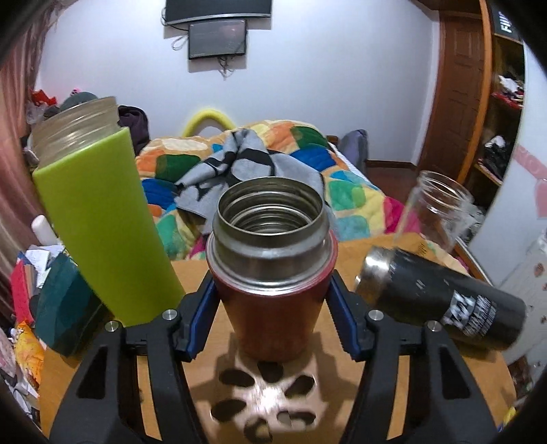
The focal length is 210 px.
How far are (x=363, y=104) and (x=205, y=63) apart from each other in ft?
4.520

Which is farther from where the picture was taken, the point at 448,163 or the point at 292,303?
the point at 448,163

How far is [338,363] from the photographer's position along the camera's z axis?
0.137 m

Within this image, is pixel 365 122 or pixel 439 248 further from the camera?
pixel 365 122

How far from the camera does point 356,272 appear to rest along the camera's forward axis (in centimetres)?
22.0

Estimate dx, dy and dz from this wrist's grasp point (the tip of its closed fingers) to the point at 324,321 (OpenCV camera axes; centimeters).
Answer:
(4.6, 5.7, 4.2)

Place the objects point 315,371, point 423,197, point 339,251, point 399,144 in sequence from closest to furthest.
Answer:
point 315,371 < point 423,197 < point 339,251 < point 399,144

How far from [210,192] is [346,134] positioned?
5.594 feet

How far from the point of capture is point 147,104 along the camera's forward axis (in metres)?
1.210

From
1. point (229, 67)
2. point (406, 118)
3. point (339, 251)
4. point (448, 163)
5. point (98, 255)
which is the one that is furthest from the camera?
point (406, 118)

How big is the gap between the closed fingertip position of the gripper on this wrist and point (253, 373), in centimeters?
8.6

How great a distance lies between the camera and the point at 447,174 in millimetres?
1555

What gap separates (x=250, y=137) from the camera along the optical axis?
50.3 cm

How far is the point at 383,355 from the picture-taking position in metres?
0.052

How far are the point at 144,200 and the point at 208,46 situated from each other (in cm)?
153.7

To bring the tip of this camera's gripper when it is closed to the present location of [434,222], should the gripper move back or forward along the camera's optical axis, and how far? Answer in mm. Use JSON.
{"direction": "forward", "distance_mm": 26}

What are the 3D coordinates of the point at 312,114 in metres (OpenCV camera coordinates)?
(0.325, -0.884, 1.574)

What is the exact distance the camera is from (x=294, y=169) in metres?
0.460

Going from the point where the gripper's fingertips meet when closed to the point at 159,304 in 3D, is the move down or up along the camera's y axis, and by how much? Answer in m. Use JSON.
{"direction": "down", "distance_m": 0.021}

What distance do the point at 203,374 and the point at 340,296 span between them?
129 mm

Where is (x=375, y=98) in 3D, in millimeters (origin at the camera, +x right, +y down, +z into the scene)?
(933, -1127, 1536)

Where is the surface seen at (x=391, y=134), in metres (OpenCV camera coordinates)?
(1.225, -0.906, 1.808)

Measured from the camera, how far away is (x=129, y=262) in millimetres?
93

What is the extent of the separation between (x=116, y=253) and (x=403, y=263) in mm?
197

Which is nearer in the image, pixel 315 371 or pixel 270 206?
pixel 270 206

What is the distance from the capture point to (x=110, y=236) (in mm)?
80

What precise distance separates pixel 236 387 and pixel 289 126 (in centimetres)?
85.5
